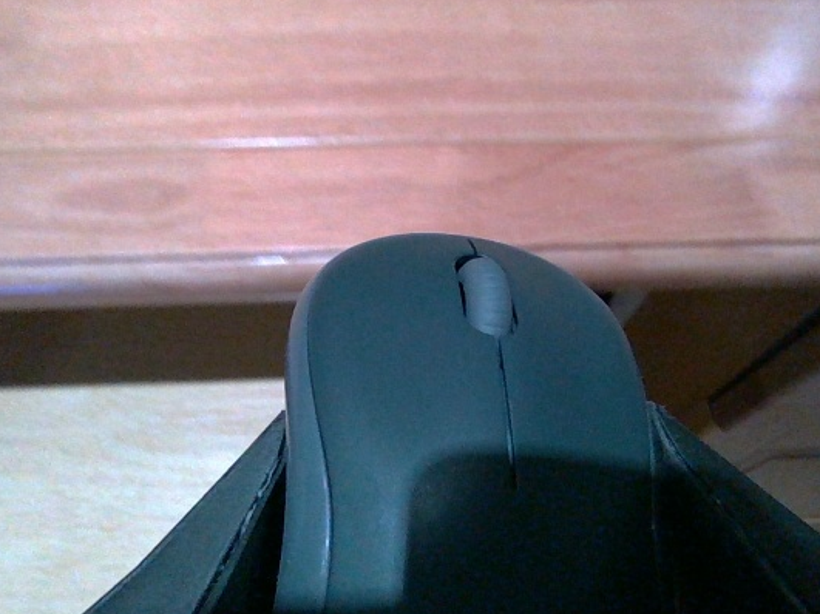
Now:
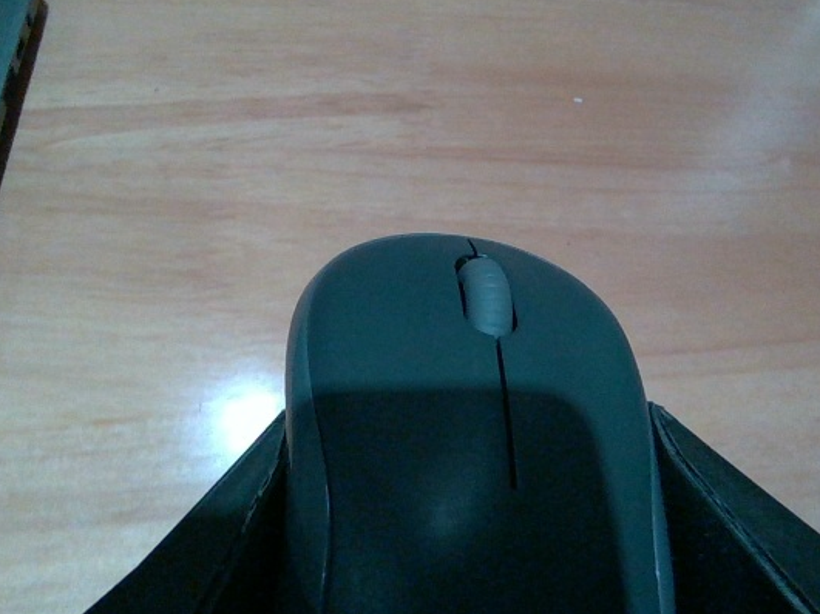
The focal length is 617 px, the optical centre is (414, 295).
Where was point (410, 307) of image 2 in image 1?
moved
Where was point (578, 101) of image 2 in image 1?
out of view
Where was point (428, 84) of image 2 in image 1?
out of view
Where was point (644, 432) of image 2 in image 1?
on the gripper
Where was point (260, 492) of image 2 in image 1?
on the gripper
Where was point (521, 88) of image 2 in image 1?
out of view
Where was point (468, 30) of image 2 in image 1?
out of view
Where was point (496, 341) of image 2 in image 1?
moved
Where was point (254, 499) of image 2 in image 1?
on the gripper
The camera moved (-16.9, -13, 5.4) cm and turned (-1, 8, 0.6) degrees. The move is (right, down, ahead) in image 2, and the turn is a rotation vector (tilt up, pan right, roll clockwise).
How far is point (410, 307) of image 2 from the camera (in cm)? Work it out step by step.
In image 1: it moved, so can't triangulate
Depth by eye: about 9.2 cm
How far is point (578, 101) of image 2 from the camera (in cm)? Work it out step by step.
In image 1: out of view, so can't triangulate
Depth by eye: about 21.1 cm
